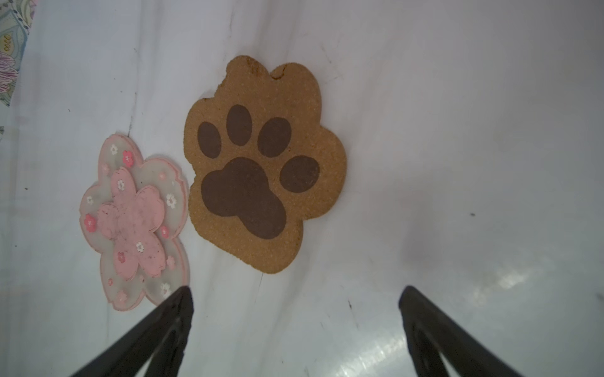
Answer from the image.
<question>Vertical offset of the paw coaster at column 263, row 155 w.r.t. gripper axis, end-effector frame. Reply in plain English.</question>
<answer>On the wrist cam picture, the paw coaster at column 263, row 155 is away from where the fingers aim, vertically, by 4.0 cm up.</answer>
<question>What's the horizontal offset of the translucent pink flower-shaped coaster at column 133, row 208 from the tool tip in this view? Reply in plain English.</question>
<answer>The side offset from the fingertips to the translucent pink flower-shaped coaster at column 133, row 208 works out to 14.4 cm left.</answer>
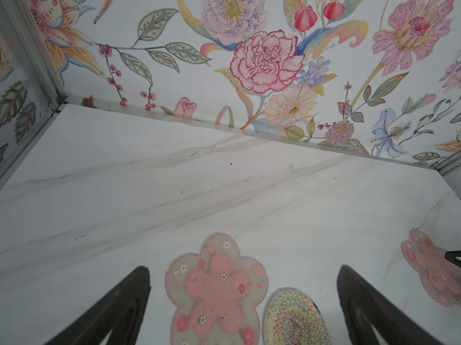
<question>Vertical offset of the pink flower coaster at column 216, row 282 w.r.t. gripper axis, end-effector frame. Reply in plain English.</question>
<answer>On the wrist cam picture, the pink flower coaster at column 216, row 282 is away from where the fingers aim, vertically, by 18.8 cm down.</answer>
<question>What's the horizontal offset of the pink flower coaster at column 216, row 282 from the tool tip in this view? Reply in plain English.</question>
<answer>The side offset from the fingertips to the pink flower coaster at column 216, row 282 works out to 3.9 cm left.</answer>
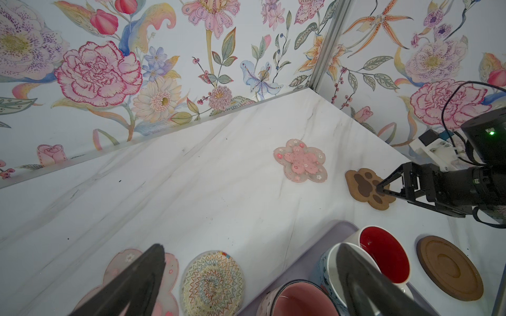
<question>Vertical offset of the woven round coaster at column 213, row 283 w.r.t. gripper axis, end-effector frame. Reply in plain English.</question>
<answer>On the wrist cam picture, the woven round coaster at column 213, row 283 is away from where the fingers aim, vertically, by 23.8 cm down.</answer>
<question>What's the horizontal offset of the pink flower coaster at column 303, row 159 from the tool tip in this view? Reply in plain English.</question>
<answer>The side offset from the fingertips to the pink flower coaster at column 303, row 159 works out to 15.7 cm right.</answer>
